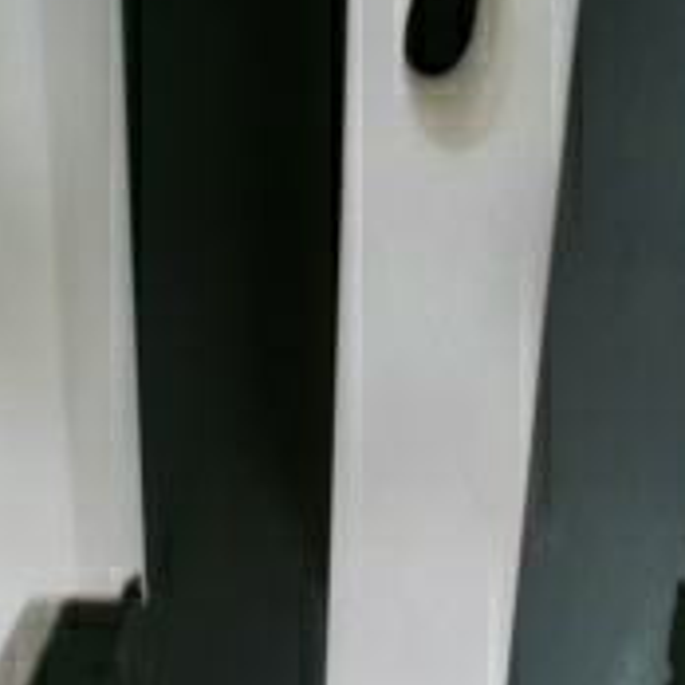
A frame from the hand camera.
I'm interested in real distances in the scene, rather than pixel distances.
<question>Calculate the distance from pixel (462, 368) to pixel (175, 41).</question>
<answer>Pixel (462, 368) and pixel (175, 41) sit about 6.1 centimetres from each other.</answer>
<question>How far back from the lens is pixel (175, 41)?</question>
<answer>Along the camera's viewing axis, pixel (175, 41) is 11.1 centimetres out.</answer>
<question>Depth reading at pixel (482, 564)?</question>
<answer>Measured from the camera, pixel (482, 564) is 10.1 centimetres away.</answer>
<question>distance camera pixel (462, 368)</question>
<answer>From the lens, pixel (462, 368) is about 9.3 centimetres away.</answer>
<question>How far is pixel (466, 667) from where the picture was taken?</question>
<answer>The camera is separated from pixel (466, 667) by 10.6 centimetres.</answer>
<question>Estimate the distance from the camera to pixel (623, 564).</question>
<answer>From where the picture was taken, pixel (623, 564) is about 13.5 centimetres away.</answer>
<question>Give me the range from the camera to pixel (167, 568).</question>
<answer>The depth of pixel (167, 568) is 13.6 centimetres.</answer>
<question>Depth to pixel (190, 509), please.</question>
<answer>The camera is separated from pixel (190, 509) by 13.3 centimetres.</answer>
